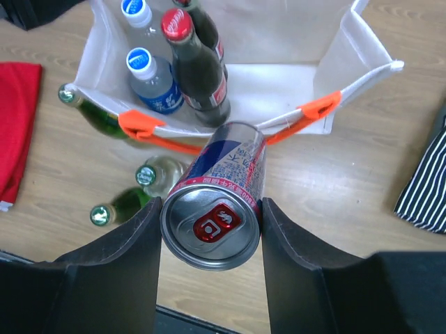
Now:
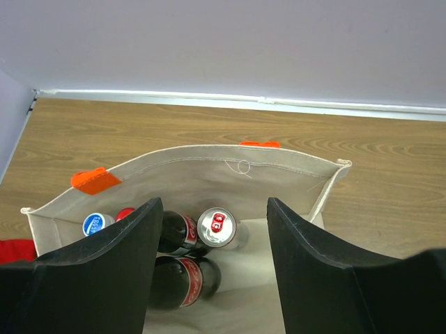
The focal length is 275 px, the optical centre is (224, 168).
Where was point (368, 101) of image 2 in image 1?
out of view
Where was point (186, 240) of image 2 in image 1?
[216, 48]
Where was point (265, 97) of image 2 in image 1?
out of view
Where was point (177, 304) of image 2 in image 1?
[211, 91]
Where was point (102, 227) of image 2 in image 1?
[144, 8]
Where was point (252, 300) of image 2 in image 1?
hidden
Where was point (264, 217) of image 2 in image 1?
[276, 63]
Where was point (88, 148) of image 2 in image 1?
out of view
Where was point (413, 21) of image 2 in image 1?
out of view
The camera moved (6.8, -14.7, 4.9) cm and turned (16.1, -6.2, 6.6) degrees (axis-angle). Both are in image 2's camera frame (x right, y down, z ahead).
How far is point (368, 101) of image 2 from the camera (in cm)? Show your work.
Match in image 1: out of view, so can't triangulate
Estimated depth ≈ 51.0 cm
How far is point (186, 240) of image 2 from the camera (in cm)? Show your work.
Match in image 1: (216, 48)
Lens distortion: small
Corrected for the turn = (216, 48) rotated by (-16.1, 6.2, -6.6) degrees = (237, 132)
Shift in y = 132 - 240 = -108 px
Pixels from centre = 132 - 168 = -36 px
Depth = (focal length × move down - pixels from centre × move ahead) / shift = (275 × (-14.7) - (-36) × 4.9) / (-108) = (-4042.5 - (-176.4)) / (-108) = -3866.1 / (-108) = 35.8 cm
